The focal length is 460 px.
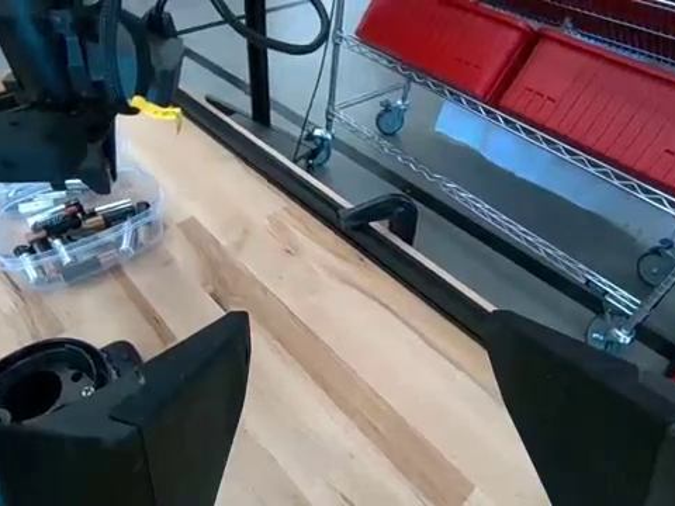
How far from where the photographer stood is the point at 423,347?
0.373 meters

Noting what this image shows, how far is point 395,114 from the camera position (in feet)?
6.182

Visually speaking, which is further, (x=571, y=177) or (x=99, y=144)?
(x=571, y=177)

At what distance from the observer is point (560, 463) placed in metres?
0.080

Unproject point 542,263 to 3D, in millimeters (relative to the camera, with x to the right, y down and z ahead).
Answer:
(638, 33, 1423)

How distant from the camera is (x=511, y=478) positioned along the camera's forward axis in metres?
0.306

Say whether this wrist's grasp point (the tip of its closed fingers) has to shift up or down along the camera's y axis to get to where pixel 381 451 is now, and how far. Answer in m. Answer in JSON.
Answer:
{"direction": "down", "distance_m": 0.118}

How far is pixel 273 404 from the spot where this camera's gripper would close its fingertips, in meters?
0.247

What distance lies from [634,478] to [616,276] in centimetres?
160.4

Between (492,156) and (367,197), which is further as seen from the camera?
(492,156)

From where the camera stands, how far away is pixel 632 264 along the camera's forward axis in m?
1.471

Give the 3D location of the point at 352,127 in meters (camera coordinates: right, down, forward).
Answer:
(0.054, -0.468, 1.691)

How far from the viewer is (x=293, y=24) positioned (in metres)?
2.785

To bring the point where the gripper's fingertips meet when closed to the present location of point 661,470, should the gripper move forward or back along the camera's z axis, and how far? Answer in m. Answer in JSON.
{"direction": "back", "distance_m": 0.050}

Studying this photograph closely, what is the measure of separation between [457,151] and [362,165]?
0.417 meters

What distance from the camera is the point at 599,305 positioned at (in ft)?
4.332

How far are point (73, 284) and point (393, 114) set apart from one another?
5.475 ft

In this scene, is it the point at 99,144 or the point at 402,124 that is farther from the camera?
the point at 402,124

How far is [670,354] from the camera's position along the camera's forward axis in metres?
1.212

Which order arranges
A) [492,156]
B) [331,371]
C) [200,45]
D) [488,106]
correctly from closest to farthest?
[331,371]
[488,106]
[492,156]
[200,45]

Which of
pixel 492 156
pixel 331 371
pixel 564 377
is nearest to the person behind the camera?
pixel 564 377

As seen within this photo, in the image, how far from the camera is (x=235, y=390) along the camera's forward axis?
9.1 centimetres

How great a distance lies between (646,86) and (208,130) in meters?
0.957

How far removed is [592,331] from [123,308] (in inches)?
48.13

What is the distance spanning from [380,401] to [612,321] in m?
1.125

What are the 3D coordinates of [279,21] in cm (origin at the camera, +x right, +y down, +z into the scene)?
(-36.3, -143.9, 280.8)

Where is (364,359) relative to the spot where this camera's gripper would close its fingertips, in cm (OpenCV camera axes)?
(1.3, 6.6, 25.3)
